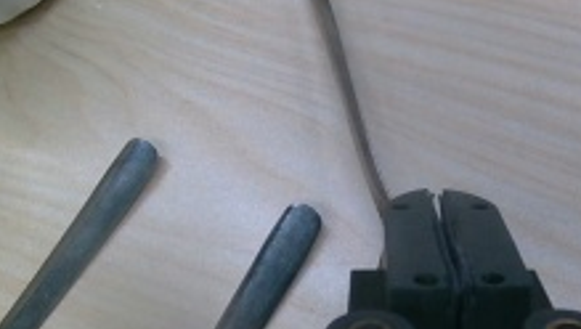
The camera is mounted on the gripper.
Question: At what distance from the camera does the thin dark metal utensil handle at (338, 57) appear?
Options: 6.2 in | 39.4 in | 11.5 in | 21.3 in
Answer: 6.2 in

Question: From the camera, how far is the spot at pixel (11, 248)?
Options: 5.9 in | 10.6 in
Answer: 5.9 in

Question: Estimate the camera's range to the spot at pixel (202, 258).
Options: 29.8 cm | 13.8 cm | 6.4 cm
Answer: 13.8 cm

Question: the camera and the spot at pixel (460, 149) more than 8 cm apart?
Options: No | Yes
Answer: Yes

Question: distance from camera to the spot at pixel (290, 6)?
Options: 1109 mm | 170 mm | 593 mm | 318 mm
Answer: 170 mm

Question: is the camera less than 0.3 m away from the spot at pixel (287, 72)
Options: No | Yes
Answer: Yes

